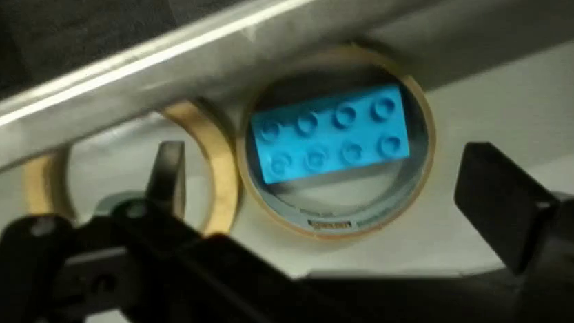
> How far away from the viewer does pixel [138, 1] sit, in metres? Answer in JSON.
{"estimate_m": 1.01}
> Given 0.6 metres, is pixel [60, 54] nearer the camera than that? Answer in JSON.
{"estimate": false}
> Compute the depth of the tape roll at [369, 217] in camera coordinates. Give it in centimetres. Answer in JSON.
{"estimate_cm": 24}
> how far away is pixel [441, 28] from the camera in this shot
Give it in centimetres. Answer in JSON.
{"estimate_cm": 22}
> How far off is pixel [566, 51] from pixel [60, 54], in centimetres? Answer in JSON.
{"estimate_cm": 102}
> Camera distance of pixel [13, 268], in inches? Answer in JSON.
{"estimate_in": 4}
